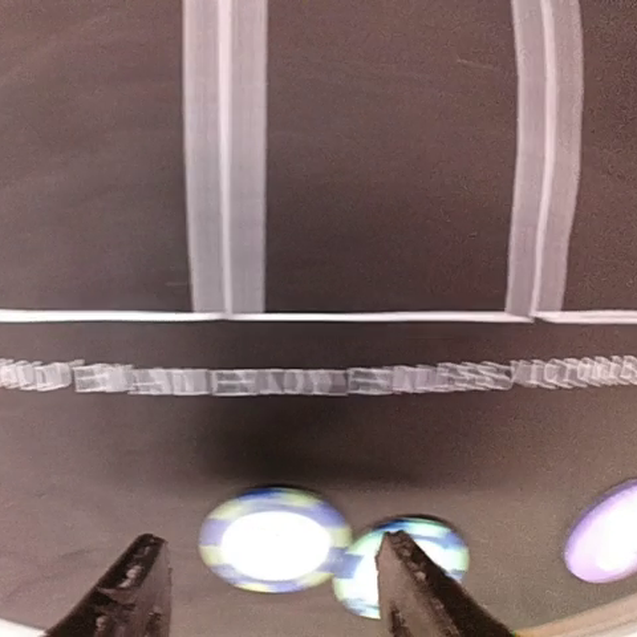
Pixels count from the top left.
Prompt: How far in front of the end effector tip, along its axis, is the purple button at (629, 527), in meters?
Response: Roughly 0.011 meters ahead of the tips.

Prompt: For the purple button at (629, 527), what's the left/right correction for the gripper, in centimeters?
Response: About 13.0 centimeters to the right.

